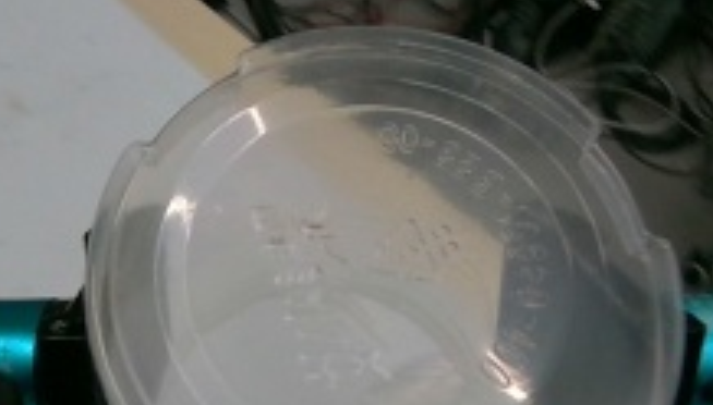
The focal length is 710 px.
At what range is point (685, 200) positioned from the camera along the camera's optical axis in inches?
58.93

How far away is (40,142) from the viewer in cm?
46.8

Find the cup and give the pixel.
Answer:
(387,311)

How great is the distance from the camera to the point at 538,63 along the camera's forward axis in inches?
64.45

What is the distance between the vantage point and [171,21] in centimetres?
60.6

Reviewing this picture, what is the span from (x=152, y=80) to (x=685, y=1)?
4.448 ft

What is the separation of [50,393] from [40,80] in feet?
1.598

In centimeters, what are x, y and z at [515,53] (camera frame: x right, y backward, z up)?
(33.9, -163.1, 32.5)

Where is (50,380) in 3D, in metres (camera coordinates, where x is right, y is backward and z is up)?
(-0.035, -0.078, -0.021)

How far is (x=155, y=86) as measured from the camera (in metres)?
0.521

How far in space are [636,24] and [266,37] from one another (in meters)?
0.800

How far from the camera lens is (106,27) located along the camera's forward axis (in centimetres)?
55.7

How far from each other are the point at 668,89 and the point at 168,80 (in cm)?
140.6

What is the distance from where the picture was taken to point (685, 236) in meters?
1.436

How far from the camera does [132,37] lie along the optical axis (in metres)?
0.554
